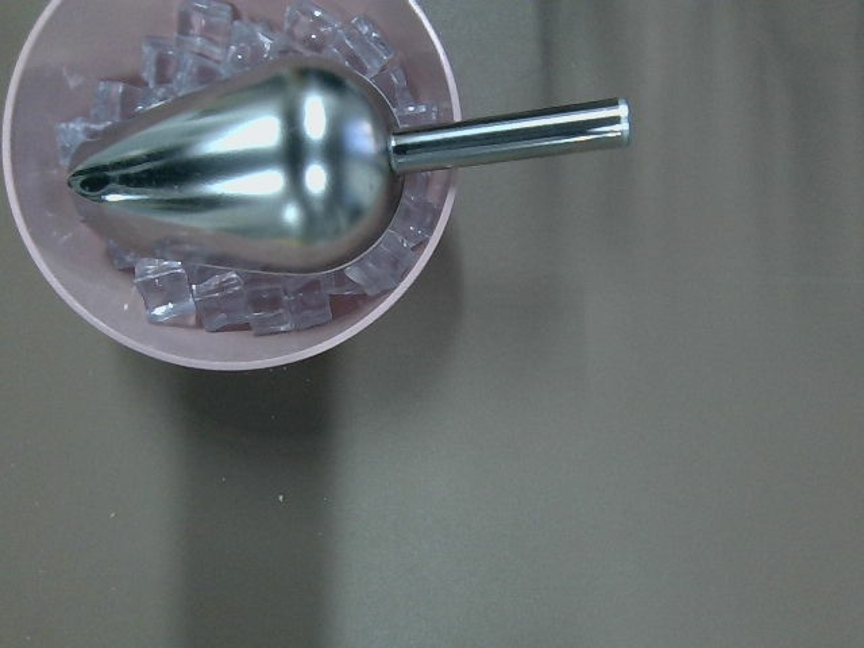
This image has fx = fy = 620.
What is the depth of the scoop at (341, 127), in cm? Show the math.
Actual span ≈ 7.7 cm
Edges: (317, 60), (381, 235)
Span in the image = √((381 − 317)² + (235 − 60)²) = 186 px
Distance = focal length × actual span ÷ span in the image = 620 × 7.7 ÷ 186 = 25.7 cm
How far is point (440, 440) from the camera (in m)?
0.361
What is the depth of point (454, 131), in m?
0.251
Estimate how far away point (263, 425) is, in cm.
36.2
